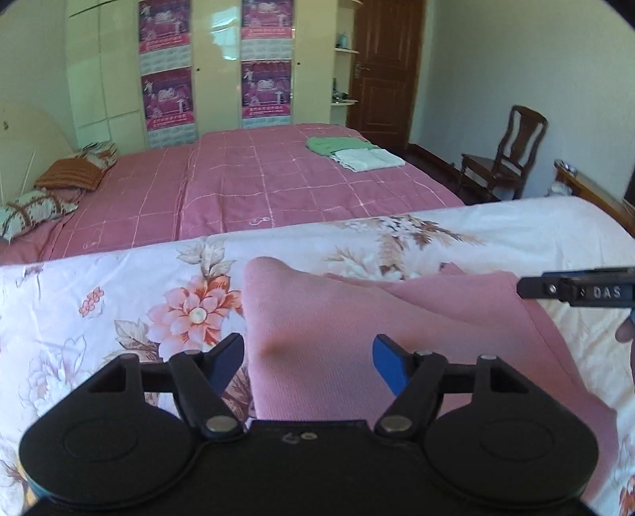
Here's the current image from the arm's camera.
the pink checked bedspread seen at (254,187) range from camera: 97.4 centimeters
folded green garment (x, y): (337,145)
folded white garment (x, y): (369,159)
